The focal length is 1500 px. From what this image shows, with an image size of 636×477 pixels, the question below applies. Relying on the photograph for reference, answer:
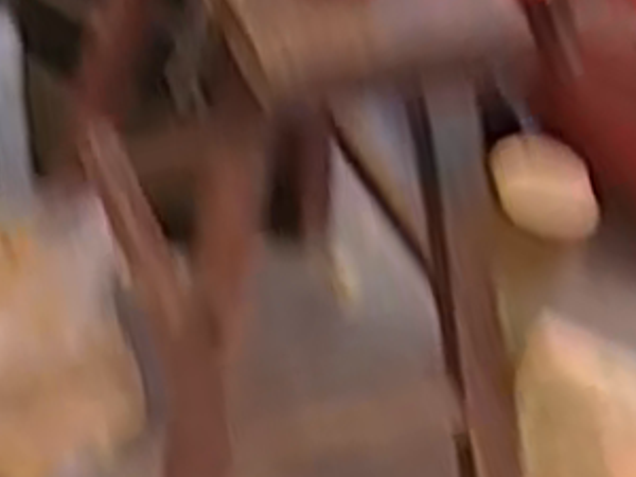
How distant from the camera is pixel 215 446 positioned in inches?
36.14

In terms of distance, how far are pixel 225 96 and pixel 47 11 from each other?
48.5 cm

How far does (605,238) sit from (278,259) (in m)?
0.284

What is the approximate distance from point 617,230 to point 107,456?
401 mm

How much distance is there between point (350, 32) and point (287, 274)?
503 mm

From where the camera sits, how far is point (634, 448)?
2.027 ft

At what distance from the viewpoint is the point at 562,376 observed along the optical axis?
2.058ft

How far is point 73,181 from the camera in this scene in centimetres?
112.9

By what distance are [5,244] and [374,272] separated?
1.135ft

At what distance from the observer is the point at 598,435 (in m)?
0.622

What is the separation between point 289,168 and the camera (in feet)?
4.064

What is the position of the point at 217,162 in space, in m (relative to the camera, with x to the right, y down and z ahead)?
(-0.056, -0.042, 0.828)

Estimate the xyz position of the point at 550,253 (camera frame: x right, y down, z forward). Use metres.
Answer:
(0.162, 0.010, 1.088)

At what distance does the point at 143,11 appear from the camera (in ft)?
3.514

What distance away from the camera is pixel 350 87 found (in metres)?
0.767

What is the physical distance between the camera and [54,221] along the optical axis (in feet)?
3.742

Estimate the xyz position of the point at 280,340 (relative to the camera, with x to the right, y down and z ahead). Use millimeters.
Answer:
(-29, 79, 1167)

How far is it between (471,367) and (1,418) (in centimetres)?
33.7
